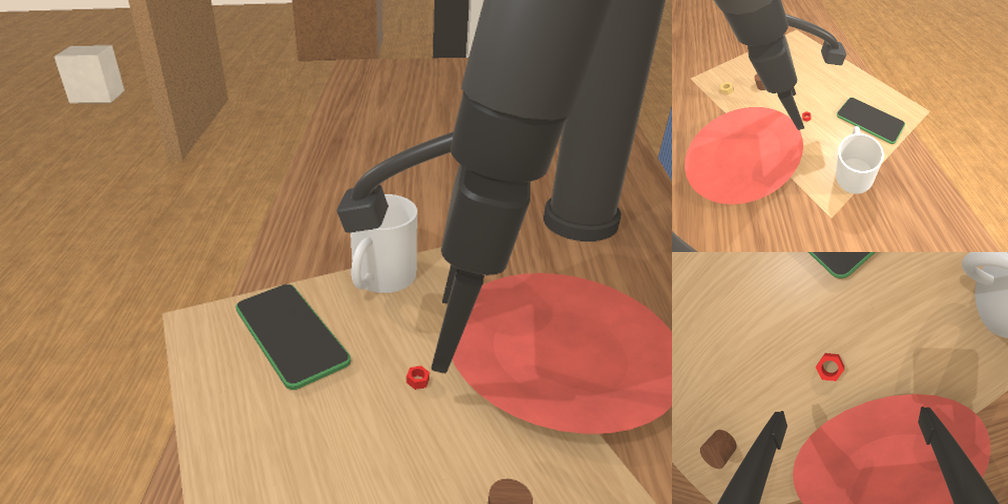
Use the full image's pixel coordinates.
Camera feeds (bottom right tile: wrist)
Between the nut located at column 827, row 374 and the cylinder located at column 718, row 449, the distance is 133 mm.
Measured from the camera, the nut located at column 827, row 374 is 166 mm away.
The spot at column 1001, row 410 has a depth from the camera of 177 mm.
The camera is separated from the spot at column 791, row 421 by 190 mm.
